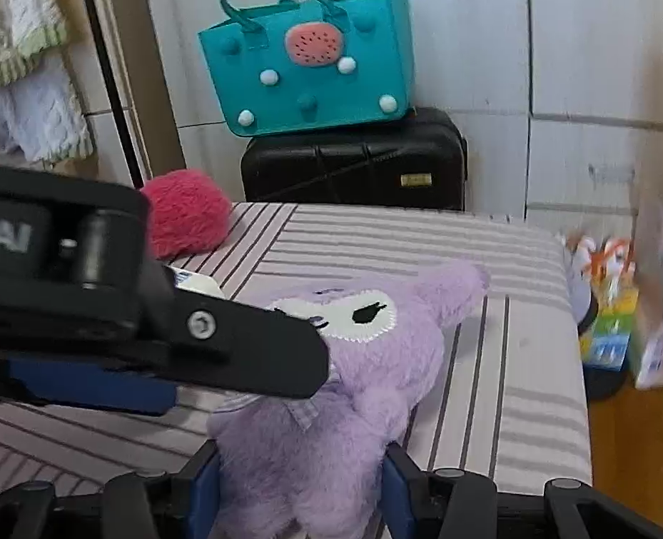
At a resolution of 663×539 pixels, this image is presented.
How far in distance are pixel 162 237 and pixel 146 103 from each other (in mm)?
1067

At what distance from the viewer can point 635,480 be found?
81.9cm

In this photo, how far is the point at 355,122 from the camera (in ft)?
2.662

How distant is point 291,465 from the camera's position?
0.126 m

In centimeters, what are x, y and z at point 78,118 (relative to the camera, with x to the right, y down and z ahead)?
(-60.6, -38.5, 115.9)

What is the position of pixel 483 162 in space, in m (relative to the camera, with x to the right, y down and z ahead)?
(0.292, -0.210, 0.985)

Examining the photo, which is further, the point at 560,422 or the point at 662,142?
the point at 662,142

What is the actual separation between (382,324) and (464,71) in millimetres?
864

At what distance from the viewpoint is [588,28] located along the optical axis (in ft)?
2.625

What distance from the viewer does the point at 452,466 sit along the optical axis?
0.155 meters

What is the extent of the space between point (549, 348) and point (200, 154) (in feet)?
3.237

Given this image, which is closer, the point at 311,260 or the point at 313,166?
the point at 311,260

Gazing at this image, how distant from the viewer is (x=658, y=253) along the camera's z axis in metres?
0.876

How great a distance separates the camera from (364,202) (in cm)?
82.0

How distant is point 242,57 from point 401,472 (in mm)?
772

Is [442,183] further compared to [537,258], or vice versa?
[442,183]

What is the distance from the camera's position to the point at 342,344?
0.491 feet

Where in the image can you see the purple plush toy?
[326,409]
